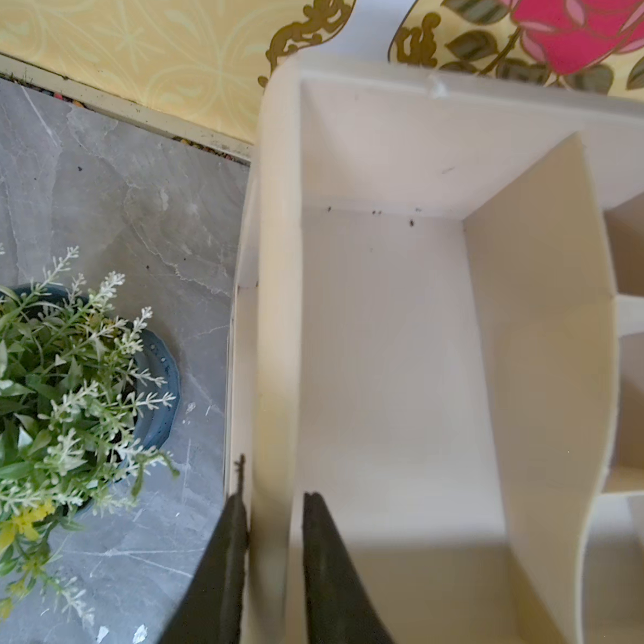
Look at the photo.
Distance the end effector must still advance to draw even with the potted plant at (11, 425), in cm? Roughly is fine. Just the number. 7
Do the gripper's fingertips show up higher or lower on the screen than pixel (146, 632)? higher
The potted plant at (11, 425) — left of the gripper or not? yep
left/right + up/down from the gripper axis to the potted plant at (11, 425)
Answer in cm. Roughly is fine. left: 12, down: 4
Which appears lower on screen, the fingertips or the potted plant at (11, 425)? the fingertips
